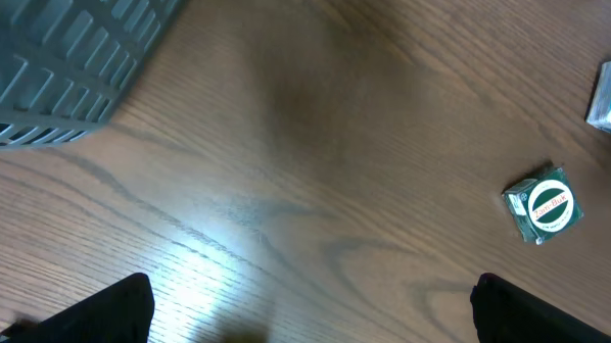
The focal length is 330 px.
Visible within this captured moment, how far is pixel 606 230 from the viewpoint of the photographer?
0.385 meters

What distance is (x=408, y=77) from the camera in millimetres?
351

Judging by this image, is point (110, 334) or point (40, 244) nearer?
point (110, 334)

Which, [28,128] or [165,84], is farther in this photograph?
[165,84]

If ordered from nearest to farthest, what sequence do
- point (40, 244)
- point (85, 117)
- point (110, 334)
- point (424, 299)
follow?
point (110, 334) < point (85, 117) < point (40, 244) < point (424, 299)

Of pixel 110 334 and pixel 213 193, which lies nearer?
pixel 110 334

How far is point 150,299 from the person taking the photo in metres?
0.099

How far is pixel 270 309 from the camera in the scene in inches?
13.08

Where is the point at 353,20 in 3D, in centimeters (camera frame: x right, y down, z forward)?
(4.9, -15.5, 34.2)

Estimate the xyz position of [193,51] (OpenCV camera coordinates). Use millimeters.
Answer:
(-108, -115, 321)

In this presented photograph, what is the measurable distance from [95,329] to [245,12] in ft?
1.042

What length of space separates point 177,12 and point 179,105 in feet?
0.285

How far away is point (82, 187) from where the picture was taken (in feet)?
1.011

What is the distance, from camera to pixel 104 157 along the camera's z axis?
311 mm

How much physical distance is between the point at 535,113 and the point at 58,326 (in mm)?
448

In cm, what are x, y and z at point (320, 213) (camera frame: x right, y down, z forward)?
(1.5, 4.3, 33.9)

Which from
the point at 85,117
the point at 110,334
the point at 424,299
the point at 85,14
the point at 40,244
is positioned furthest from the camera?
the point at 424,299

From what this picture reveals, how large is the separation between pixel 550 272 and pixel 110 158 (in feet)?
1.600

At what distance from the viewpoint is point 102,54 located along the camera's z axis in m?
0.220

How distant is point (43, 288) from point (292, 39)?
33.3 centimetres

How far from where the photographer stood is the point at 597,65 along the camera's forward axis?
383 millimetres

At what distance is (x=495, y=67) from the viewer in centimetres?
36.5
